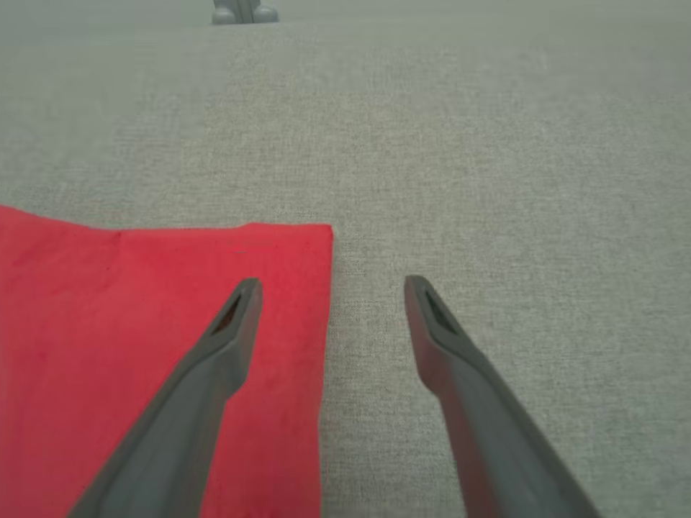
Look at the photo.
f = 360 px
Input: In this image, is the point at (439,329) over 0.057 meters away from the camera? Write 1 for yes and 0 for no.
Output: 1
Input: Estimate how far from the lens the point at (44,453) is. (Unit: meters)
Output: Estimated at 0.134 meters.
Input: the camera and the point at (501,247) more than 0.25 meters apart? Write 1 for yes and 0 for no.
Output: 0
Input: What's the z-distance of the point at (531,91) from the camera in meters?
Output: Maybe 0.251 meters.
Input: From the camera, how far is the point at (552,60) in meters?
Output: Its depth is about 0.271 meters.
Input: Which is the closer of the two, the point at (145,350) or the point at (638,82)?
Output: The point at (145,350) is closer.
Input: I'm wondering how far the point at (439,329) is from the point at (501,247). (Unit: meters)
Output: Roughly 0.120 meters.
